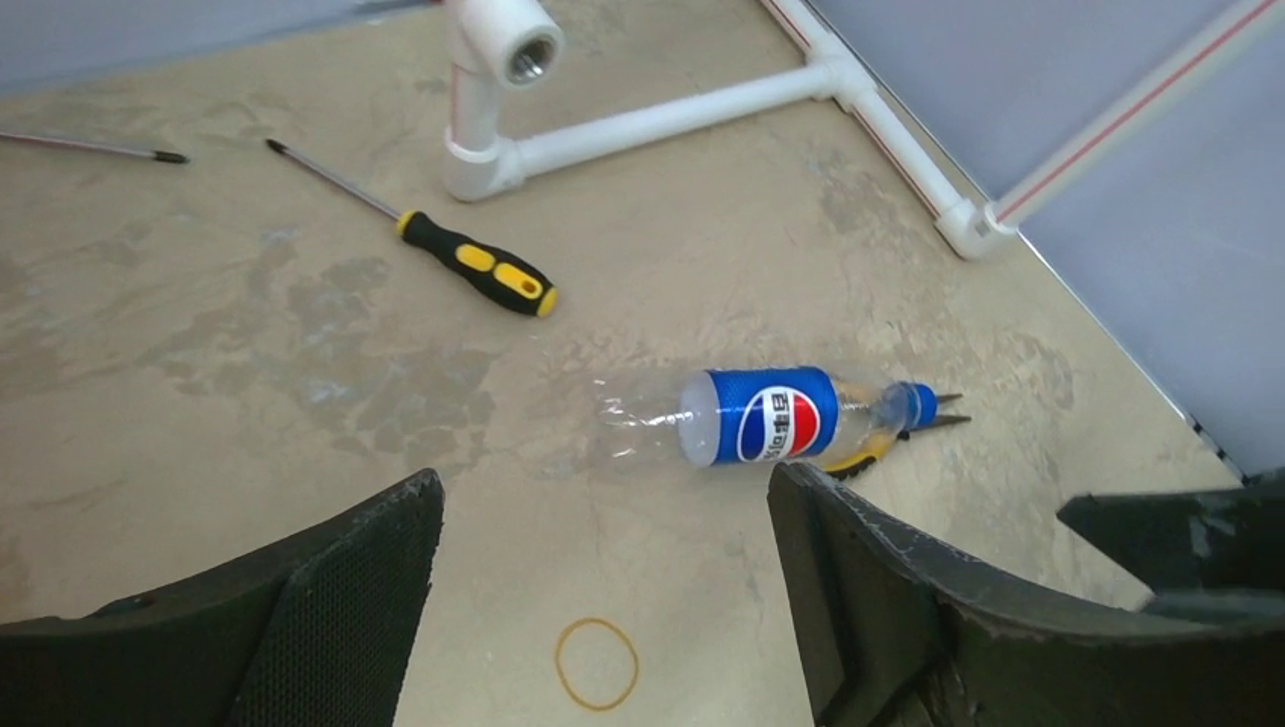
After releasing the bottle at (711, 417), which way in the camera image should the wrist move to get to the blue cap at (922, 397), right or left?
right

If the blue cap at (922, 397) were slid straight up to the top edge of the photo, would it still be in the right half?
yes

